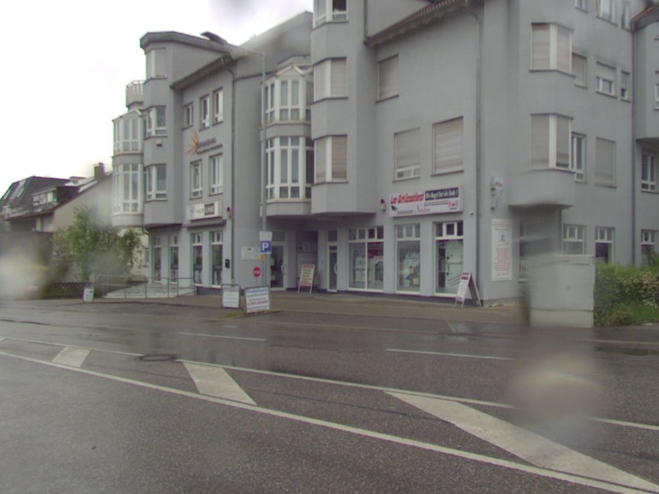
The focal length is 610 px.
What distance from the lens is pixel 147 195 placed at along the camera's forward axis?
101 ft

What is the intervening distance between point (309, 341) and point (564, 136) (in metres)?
11.3

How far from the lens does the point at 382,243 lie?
22851 millimetres

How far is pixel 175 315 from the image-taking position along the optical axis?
863 inches

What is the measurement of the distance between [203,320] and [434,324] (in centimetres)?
779

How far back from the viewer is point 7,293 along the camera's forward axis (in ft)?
122

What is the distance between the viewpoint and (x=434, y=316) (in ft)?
56.2

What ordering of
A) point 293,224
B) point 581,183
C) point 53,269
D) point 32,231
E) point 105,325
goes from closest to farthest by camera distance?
1. point 105,325
2. point 581,183
3. point 293,224
4. point 53,269
5. point 32,231

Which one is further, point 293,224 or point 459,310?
point 293,224

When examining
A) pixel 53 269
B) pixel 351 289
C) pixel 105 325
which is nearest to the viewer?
pixel 105 325

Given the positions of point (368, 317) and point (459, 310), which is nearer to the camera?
point (368, 317)

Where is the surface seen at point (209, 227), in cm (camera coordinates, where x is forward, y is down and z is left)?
(2694, -82, 515)

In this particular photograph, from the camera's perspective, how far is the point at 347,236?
80.8 feet

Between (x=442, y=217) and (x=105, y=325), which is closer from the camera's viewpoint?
(x=105, y=325)

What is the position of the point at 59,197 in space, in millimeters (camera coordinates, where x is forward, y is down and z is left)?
(57935, -4396, 24686)

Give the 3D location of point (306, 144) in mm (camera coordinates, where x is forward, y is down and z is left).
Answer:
(24341, -3931, 908)

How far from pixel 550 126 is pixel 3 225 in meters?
73.0

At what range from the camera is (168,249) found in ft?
104

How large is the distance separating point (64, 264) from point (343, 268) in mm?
28750

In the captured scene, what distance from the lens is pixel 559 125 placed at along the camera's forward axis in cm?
1909

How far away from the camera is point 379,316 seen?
17791 millimetres

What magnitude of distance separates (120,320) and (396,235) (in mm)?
9943

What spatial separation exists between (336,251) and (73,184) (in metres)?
51.9
